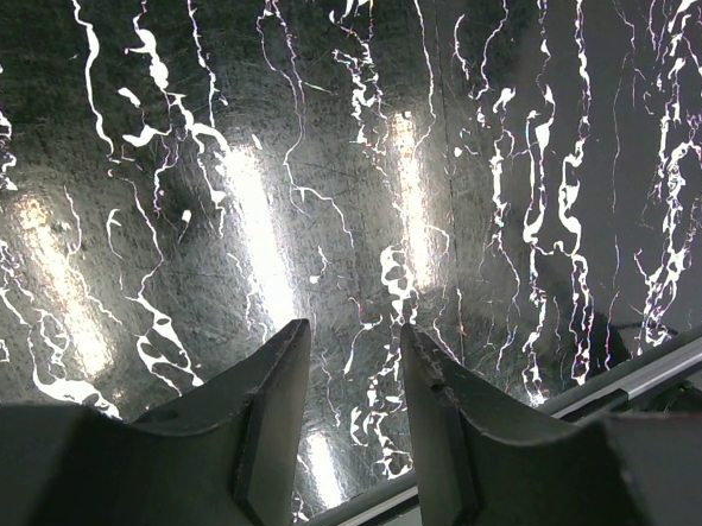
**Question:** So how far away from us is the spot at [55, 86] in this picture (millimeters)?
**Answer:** Looks like 229 millimeters.

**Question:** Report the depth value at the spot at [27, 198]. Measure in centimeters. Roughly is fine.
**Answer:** That's 24 centimeters.

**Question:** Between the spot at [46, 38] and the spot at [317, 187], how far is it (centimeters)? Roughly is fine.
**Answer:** Looks like 16 centimeters.

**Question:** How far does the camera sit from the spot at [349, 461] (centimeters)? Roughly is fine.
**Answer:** 37 centimeters or so.

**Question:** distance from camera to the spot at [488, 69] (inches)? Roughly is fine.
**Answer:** The spot at [488, 69] sits about 13 inches away.

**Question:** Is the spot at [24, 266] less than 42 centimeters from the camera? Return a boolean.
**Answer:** True

